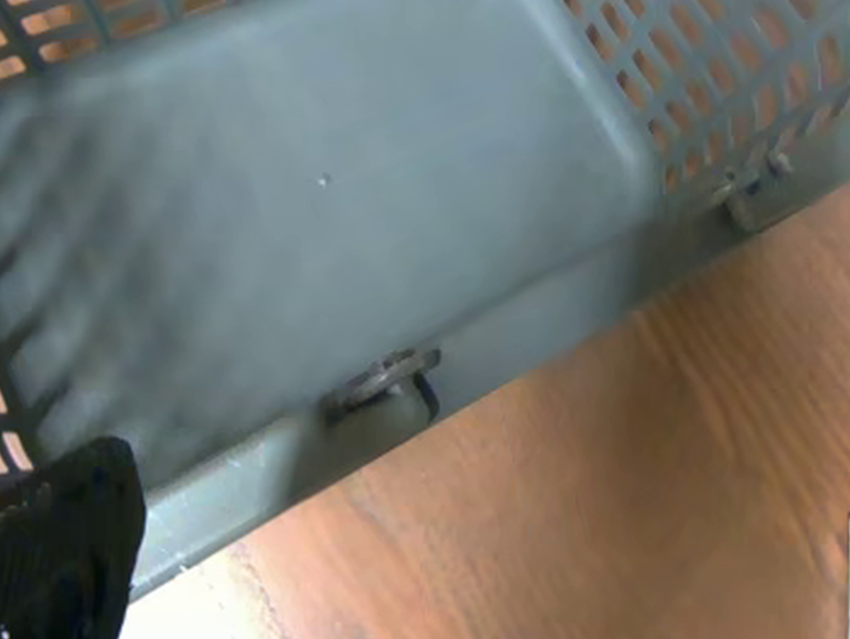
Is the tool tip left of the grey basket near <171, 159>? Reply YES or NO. NO.
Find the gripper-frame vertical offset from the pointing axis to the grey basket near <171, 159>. 9.9 centimetres down.
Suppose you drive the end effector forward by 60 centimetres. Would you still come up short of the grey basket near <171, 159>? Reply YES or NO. NO.
